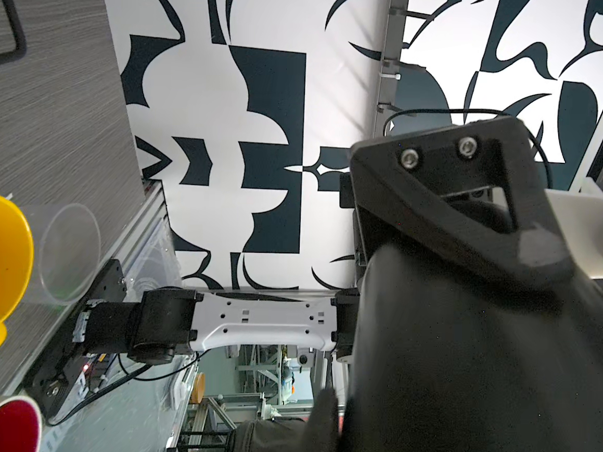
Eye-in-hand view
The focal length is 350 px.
> Tell me the distance from the viewpoint to point (x=512, y=40).
approximately 595 millimeters
> Which is closest to the camera between point (x=159, y=186) and point (x=348, y=93)?
point (x=348, y=93)
> Tell me the distance from the viewpoint to point (x=307, y=60).
approximately 639 millimeters
> How far away does point (x=560, y=164) sit from the point where this was shot?
approximately 698 millimeters
